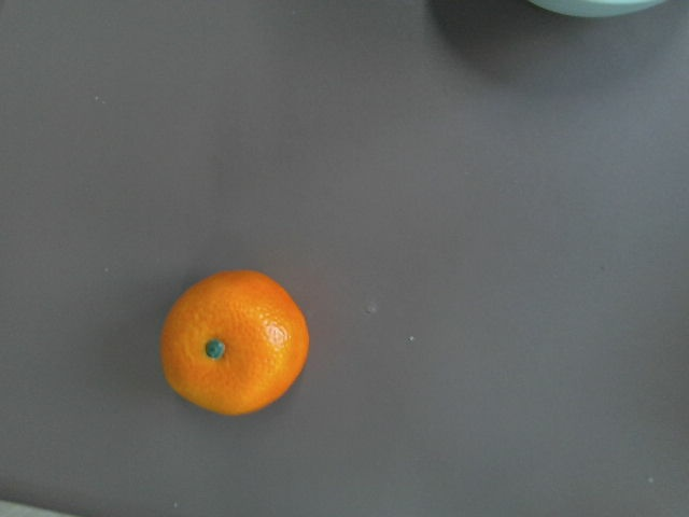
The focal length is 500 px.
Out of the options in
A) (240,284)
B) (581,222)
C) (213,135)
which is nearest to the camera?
(240,284)

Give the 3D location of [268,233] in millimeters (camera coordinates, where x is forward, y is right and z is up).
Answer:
(285, -44, 14)

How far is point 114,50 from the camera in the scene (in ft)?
0.957

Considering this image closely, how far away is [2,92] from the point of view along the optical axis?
301 millimetres

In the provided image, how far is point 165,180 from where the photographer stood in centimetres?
29.1

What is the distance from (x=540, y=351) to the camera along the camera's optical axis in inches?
10.64

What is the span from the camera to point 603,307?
0.872 feet

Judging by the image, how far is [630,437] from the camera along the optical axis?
267 mm

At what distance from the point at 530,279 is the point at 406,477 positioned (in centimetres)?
13.1

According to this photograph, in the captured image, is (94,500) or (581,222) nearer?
(581,222)

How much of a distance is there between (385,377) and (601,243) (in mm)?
137

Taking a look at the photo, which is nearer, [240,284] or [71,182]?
[240,284]

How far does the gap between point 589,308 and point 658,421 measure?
0.070 metres

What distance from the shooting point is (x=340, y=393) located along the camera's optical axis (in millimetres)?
283

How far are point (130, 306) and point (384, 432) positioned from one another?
0.545ft

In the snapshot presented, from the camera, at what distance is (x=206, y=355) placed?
235mm

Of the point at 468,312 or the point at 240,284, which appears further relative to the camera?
the point at 468,312

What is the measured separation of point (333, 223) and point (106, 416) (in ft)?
0.592

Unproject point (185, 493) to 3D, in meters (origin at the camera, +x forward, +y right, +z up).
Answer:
(0.295, -0.095, -0.141)

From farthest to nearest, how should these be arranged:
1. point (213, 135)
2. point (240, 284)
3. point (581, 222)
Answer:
point (213, 135) > point (581, 222) > point (240, 284)

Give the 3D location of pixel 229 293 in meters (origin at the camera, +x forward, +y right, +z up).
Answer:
(0.239, -0.056, -0.018)

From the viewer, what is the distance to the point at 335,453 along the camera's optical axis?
0.934 feet

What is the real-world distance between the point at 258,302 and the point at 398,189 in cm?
9.9
